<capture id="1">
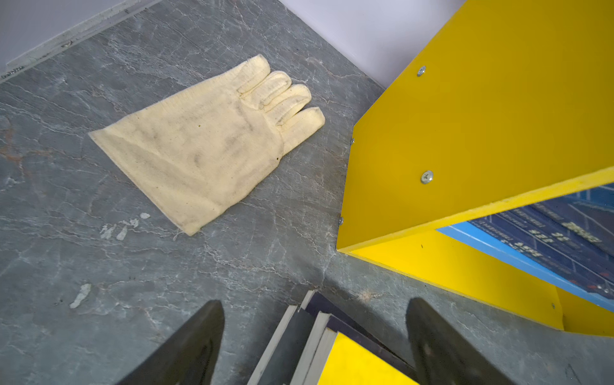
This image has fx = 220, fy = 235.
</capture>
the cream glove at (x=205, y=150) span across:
13.9 cm
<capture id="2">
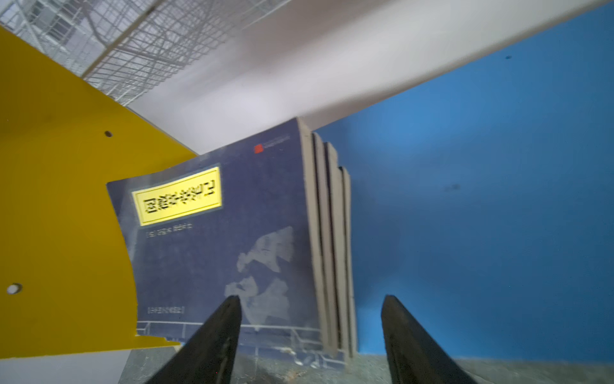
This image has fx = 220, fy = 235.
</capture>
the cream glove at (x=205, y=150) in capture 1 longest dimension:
23.1 cm
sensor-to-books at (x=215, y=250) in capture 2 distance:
15.5 cm
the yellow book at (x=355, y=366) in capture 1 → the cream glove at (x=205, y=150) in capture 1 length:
24.0 cm
